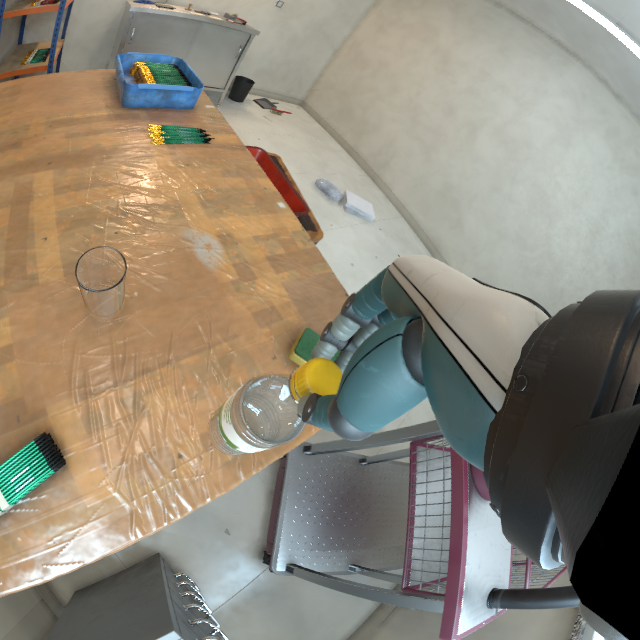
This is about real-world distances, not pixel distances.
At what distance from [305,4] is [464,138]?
92.97 inches

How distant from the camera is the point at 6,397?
233mm

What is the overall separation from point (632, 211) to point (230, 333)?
10.209 ft

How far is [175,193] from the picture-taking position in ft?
1.893

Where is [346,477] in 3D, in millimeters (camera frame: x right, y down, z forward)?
(108, 642, 1076)

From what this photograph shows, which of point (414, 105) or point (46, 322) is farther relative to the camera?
point (414, 105)

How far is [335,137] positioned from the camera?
10.693ft

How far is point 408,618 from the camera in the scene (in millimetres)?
761

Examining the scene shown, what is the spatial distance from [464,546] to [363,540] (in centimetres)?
79.4

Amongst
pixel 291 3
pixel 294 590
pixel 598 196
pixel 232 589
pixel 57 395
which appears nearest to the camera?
pixel 57 395

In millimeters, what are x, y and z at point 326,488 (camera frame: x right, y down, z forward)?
(25, 653, 1010)

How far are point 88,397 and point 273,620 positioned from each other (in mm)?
1162

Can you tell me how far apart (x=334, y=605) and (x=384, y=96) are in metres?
4.265

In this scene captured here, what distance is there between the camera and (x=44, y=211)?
0.372m

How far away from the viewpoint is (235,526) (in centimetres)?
88.8

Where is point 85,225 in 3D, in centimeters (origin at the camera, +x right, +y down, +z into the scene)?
(-45.3, -18.2, 41.9)

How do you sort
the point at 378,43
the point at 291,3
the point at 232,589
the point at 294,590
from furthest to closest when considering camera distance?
the point at 378,43
the point at 291,3
the point at 294,590
the point at 232,589

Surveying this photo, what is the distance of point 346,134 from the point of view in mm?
3151

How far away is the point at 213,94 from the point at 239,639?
165.88 inches

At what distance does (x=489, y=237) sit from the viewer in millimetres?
2449

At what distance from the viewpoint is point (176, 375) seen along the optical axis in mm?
410

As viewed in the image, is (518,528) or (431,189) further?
(431,189)

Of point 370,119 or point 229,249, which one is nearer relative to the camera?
point 229,249
